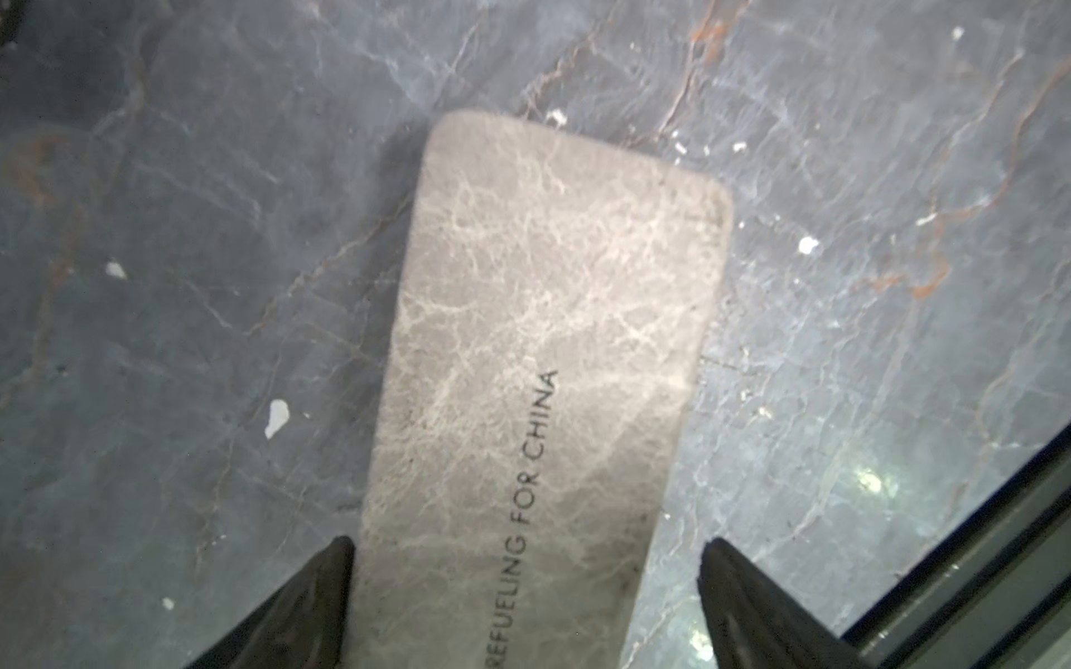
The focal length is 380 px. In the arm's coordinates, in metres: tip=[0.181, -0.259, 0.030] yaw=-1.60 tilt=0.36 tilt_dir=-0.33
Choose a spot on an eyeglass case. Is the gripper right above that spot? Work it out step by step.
Eyeglass case: at (556, 323)
Going straight down, the gripper lands at: (532, 550)
Offset right in the image: about 0.003 m
Offset up in the image: about 0.055 m
Image right, in the arm's axes = (cos(yaw), sin(yaw)) = (cos(-1.60), sin(-1.60)) = (-0.029, -1.000)
Image up, in the arm's axes = (-sin(yaw), cos(yaw)) = (1.000, -0.029)
Move = offset right * image right + offset up * image up = 0.003 * (-0.029, -1.000) + 0.055 * (1.000, -0.029) = (0.055, -0.005) m
Goal = tip + move = (0.181, -0.259) + (0.055, -0.005) = (0.236, -0.264) m
Length of the move = sqrt(0.055^2 + (-0.005)^2) = 0.055 m
Lined up (within 0.02 m)? 0.055 >= 0.02, so no
